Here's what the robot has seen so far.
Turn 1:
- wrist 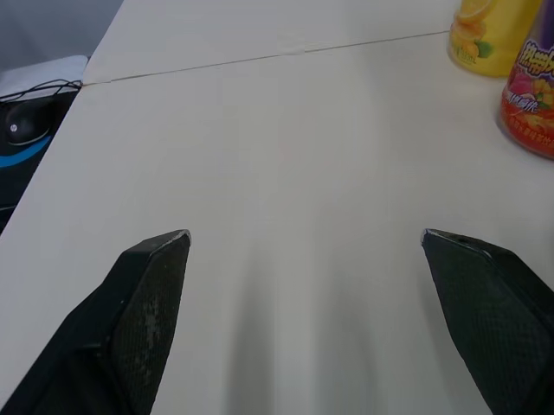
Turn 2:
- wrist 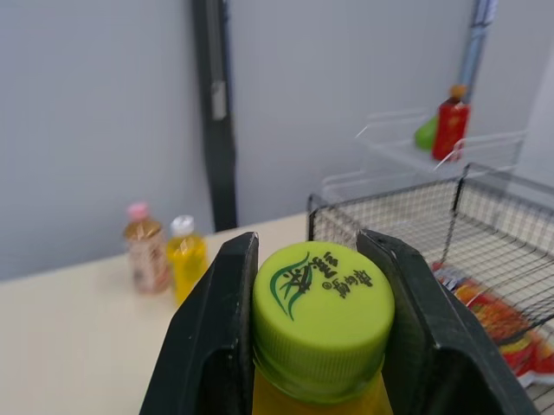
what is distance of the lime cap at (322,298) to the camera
7.3 cm.
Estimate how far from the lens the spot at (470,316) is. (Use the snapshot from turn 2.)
6.4 cm.
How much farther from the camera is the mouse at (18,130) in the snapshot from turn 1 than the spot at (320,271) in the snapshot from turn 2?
49.5 cm.
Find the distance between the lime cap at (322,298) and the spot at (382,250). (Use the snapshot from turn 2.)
2.1 cm.
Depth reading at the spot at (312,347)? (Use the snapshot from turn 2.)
6.4 cm.
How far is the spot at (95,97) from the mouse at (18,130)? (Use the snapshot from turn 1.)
41.2 cm.
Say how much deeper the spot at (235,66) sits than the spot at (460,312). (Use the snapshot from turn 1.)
19.4 cm.
